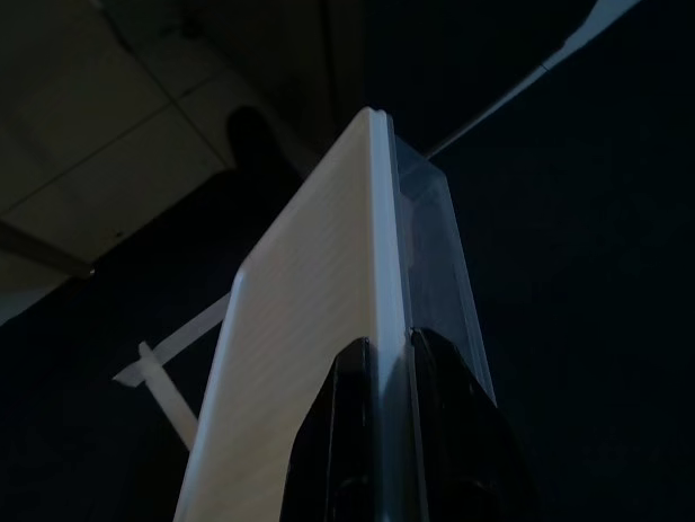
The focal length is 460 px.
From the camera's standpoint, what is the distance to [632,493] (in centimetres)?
60.1

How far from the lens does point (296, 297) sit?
0.23 m

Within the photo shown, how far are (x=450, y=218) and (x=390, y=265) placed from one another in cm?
11.8

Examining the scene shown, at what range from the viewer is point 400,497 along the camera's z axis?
0.272 feet

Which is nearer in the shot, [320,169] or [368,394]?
[368,394]

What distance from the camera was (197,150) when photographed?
809mm

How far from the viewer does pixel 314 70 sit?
535 mm

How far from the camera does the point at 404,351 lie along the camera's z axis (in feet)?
0.35

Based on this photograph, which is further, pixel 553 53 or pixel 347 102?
pixel 553 53

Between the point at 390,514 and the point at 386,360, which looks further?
the point at 386,360

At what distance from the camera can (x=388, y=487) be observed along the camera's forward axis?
0.273 feet

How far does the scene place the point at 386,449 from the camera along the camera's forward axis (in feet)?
0.29

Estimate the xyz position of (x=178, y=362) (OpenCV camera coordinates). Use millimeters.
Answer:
(-254, 152, 686)

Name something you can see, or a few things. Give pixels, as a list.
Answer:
- clear lid [308,321]

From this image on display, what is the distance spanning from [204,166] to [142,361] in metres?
0.34

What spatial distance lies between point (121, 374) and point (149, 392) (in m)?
0.05

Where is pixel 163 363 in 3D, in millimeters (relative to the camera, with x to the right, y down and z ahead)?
(-276, 154, 688)

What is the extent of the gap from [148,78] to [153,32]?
98 mm
